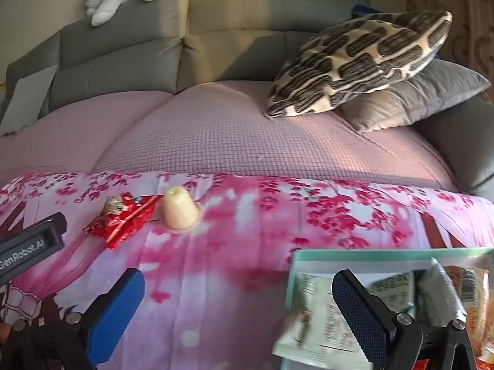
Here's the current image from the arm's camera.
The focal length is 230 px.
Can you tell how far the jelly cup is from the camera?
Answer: About 22cm.
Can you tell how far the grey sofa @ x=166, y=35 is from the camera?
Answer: About 71cm.
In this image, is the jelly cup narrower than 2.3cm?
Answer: No.
